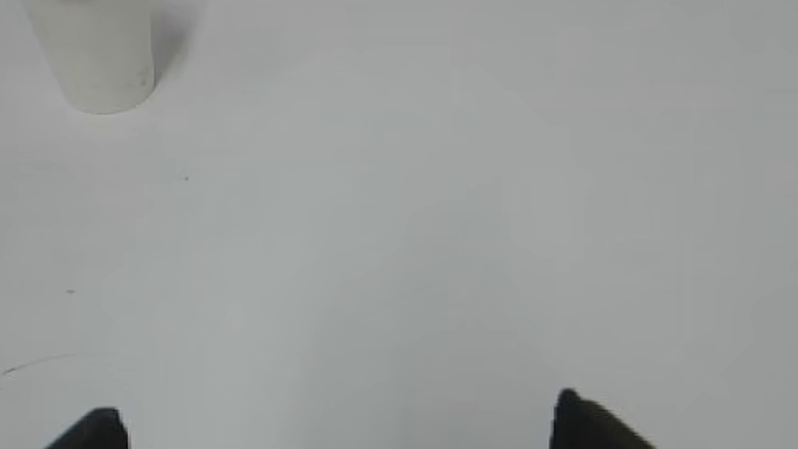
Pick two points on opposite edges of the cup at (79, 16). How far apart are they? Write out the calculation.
Actual size ≈ 6.0 cm
Edges: (30, 18), (150, 14)
Size in the image = sqrt((150 - 30)^2 + (18 - 14)^2) = 120 px
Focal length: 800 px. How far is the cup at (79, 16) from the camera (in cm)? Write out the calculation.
Depth = focal length * actual size / size in the image = 800 * 6.0 / 120 = 40.0 cm
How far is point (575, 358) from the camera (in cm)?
37.5
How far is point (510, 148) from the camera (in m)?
0.458
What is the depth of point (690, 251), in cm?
41.7
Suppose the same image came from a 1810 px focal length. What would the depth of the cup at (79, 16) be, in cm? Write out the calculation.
Depth = focal length * actual size / size in the image = 1810 * 6.0 / 120 = 90.5 cm
